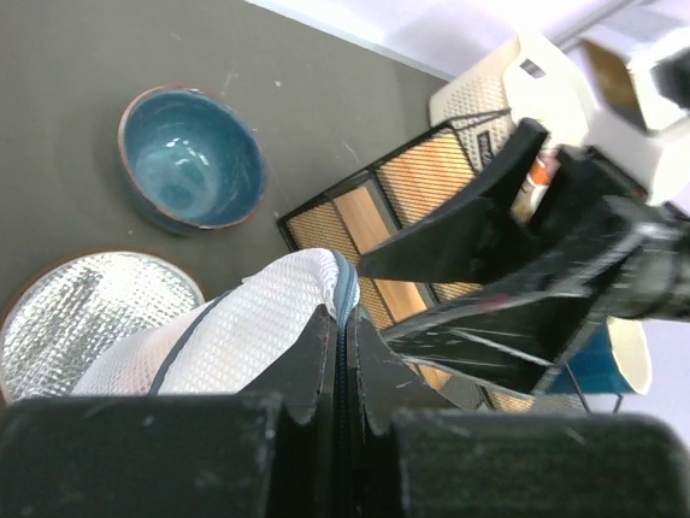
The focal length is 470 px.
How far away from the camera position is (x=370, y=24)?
0.771 metres

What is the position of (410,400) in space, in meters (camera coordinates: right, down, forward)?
(0.011, 0.023, 0.077)

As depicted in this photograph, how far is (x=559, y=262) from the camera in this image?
0.629 feet

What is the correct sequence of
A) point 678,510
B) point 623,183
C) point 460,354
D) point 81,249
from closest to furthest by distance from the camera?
1. point 678,510
2. point 623,183
3. point 460,354
4. point 81,249

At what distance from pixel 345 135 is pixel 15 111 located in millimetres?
399

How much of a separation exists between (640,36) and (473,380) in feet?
0.516

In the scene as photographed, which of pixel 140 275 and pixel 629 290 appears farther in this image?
pixel 140 275

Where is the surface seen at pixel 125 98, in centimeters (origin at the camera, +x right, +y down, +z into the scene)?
(-21.8, -16.0, 46.1)

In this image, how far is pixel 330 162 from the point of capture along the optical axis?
0.634 meters

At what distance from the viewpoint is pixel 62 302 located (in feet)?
1.164

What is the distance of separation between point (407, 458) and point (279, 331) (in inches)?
5.50

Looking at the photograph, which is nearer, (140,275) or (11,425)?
(11,425)

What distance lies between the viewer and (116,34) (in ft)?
1.555

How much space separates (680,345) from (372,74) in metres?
0.698

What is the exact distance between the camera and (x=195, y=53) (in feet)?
1.755

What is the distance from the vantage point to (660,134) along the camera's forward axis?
0.189m

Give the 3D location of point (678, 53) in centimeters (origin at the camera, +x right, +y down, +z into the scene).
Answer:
(12.1, -7.4, 16.9)

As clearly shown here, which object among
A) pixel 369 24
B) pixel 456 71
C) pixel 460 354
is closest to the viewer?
pixel 460 354

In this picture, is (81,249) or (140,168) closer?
(81,249)

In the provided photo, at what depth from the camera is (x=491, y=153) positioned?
70.4cm

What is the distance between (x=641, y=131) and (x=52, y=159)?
1.410 ft

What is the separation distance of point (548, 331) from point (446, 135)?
8.16 inches

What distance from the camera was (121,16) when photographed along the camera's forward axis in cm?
48.3
